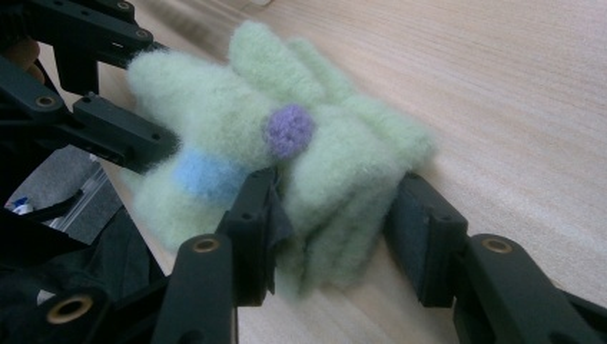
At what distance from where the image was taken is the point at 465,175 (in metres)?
0.10

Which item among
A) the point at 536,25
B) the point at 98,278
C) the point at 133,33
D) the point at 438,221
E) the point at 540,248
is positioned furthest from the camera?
the point at 98,278

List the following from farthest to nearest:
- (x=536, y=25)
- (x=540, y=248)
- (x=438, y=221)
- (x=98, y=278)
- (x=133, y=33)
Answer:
(x=98, y=278) → (x=133, y=33) → (x=536, y=25) → (x=540, y=248) → (x=438, y=221)

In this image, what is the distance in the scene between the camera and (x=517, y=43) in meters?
0.12

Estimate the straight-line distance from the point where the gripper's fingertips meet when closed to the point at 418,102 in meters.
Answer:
0.05

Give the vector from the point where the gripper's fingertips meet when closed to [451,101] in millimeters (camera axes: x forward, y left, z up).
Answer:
(5, -47, 33)

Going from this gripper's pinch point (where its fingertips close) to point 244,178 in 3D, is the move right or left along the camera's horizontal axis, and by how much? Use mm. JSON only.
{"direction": "left", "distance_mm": 27}

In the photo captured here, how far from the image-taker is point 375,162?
0.271ft

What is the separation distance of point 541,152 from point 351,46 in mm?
91

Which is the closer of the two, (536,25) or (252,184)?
(252,184)

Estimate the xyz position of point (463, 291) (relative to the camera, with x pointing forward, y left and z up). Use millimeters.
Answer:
(66, -34, -25)

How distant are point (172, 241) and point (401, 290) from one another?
75 millimetres

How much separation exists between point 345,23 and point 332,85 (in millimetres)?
61

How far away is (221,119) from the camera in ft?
0.30

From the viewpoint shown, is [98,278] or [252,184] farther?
[98,278]

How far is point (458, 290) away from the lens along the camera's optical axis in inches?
2.64

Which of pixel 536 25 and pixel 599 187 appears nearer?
pixel 599 187

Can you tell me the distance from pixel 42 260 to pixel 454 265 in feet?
1.72

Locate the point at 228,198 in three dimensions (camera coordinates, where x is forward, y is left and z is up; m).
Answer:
(0.095, 0.023, -0.008)

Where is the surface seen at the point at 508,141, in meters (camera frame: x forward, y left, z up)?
(0.103, -0.069, 0.010)

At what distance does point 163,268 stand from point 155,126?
6.7cm

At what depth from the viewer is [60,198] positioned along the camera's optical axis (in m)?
1.36

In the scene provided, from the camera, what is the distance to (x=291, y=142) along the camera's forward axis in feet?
0.30

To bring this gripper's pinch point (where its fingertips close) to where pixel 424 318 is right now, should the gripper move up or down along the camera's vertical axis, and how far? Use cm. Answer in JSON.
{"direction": "down", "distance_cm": 3.8}

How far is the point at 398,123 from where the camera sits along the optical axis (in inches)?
3.73

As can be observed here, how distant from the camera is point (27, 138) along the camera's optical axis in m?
0.11
